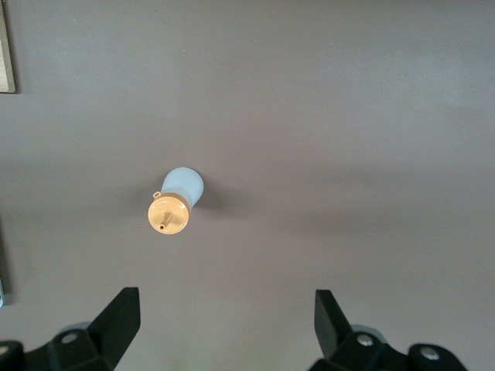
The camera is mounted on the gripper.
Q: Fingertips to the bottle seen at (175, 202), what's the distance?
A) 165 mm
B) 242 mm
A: B
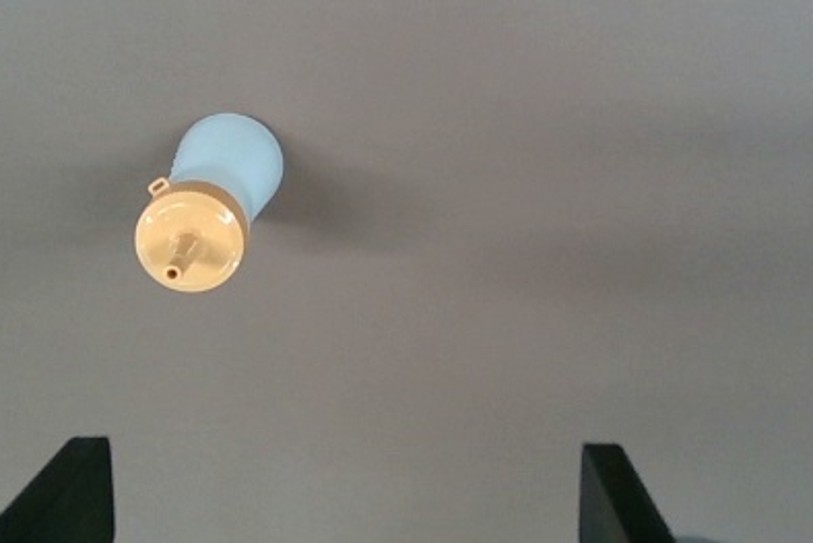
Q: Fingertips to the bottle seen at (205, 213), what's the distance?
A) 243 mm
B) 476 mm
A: A
